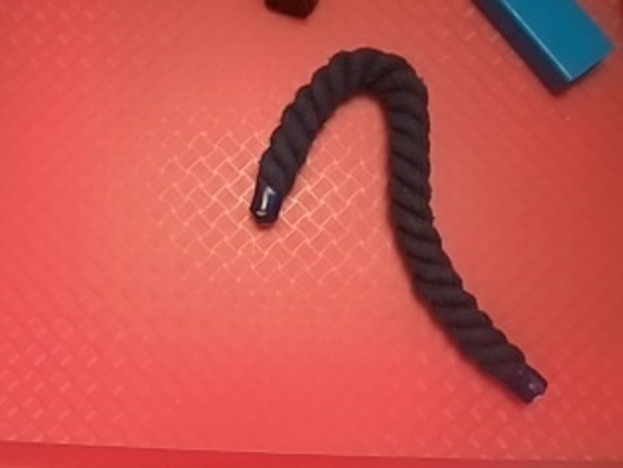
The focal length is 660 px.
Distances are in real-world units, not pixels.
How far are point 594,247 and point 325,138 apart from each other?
0.425ft

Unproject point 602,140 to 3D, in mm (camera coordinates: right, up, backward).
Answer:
(132, 42, -319)

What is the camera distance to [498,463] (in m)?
0.28

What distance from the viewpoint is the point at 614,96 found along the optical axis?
1.060ft

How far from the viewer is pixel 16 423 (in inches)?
10.34

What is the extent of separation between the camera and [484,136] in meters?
0.31

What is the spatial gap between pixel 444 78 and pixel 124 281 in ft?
0.56

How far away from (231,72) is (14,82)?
0.10 m

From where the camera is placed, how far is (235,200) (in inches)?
11.54

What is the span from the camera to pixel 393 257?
29.7 cm

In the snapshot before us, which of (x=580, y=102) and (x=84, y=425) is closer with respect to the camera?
(x=84, y=425)

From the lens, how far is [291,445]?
0.907 ft

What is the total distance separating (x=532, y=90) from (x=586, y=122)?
0.093 feet

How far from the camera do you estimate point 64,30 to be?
0.30 metres

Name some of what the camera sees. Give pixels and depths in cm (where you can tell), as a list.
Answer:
- dark blue rope [405, 200]
- tray [108, 389]: 27.1 cm
- flat bright-blue block [542, 16]: 31.0 cm

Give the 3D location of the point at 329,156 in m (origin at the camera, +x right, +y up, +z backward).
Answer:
(0.008, 0.035, -0.302)
